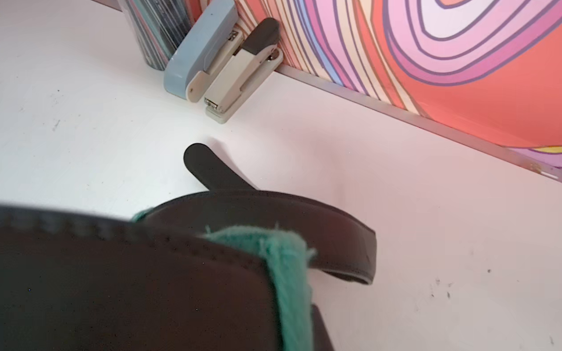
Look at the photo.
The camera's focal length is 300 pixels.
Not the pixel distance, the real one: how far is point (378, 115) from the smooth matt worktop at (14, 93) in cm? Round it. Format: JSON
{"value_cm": 51}
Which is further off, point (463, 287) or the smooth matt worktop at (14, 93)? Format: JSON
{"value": "smooth matt worktop at (14, 93)"}
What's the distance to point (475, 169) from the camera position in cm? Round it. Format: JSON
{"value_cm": 38}
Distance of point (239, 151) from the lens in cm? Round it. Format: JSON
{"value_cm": 38}
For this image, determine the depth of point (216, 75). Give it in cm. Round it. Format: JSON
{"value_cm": 44}
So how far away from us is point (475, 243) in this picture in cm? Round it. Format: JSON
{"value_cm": 34}
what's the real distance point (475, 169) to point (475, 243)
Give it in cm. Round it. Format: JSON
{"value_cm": 9}
